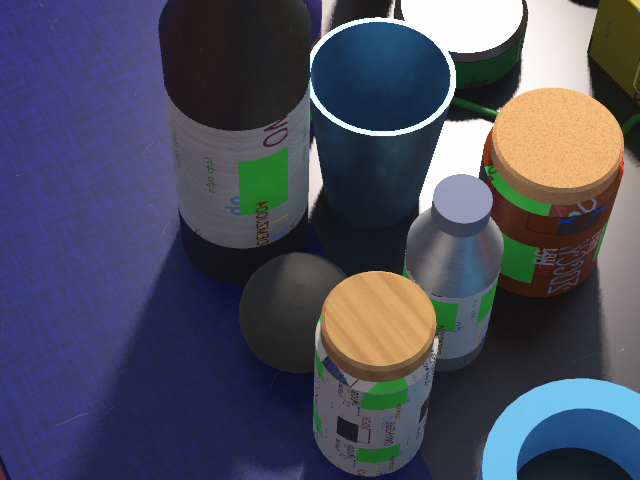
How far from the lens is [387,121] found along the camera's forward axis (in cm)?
92.7

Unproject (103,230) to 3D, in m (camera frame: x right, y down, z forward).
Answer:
(-0.129, -0.006, 0.919)

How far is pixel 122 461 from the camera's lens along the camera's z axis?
83.8cm

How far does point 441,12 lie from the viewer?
970 mm

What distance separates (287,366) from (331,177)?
0.120 metres

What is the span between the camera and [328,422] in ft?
2.615

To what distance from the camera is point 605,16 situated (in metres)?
0.959

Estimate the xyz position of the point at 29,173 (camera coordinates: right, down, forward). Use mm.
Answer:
(-178, -41, 941)

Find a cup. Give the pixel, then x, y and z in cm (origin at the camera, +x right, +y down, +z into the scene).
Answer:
(378, 96), at (3.5, -8.5, 91.3)

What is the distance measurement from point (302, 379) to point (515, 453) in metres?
0.137

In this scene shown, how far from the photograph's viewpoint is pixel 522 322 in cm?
88.9

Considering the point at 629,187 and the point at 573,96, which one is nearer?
the point at 573,96

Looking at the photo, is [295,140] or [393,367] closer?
[393,367]

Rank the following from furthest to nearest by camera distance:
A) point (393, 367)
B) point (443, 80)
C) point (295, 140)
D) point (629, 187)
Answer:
point (629, 187) > point (443, 80) > point (295, 140) > point (393, 367)

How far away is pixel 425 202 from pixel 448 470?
17.6 centimetres

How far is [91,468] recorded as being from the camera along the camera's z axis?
32.90 inches

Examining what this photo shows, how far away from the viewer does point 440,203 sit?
76.8 cm

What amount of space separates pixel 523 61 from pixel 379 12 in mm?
101

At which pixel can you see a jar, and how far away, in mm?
(551, 187), 807 mm
